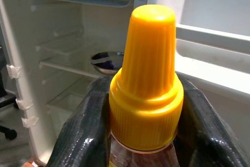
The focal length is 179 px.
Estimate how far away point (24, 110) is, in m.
0.608
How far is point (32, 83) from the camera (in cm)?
60.6
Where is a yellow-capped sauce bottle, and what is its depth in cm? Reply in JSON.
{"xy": [145, 95], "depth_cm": 6.0}
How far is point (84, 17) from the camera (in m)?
0.762
